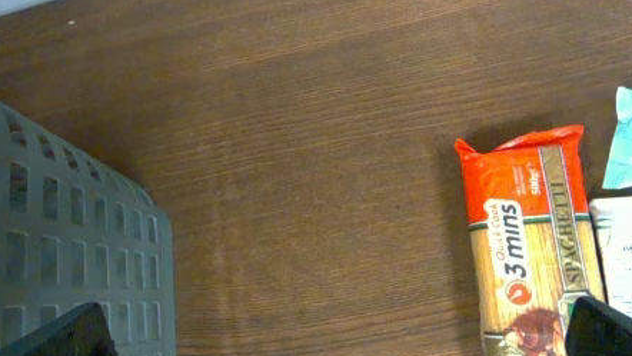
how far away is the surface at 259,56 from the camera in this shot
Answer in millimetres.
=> 453
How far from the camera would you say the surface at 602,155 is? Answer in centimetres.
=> 35.1
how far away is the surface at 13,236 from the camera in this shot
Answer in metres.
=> 0.226
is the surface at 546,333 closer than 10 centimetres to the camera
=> No.
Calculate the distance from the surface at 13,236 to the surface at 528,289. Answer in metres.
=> 0.303
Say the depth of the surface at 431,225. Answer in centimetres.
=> 37.3
